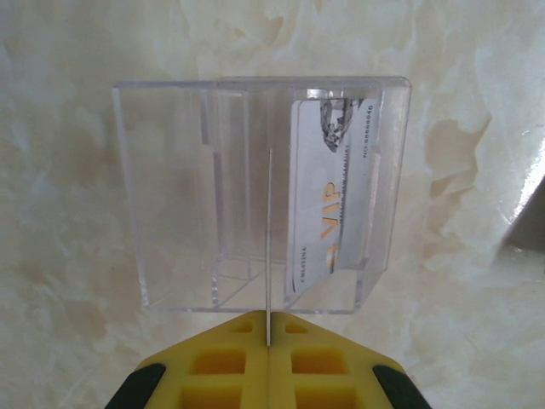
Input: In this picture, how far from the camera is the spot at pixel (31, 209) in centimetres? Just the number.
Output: 23.5
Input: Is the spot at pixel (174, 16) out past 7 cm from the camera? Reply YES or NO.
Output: YES
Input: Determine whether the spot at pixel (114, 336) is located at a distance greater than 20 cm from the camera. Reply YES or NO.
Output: YES
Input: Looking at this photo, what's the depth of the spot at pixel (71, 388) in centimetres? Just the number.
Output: 29.7
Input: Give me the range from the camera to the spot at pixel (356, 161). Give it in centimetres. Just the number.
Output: 16.2
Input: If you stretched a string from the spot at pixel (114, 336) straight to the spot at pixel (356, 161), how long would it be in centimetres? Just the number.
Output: 22.8
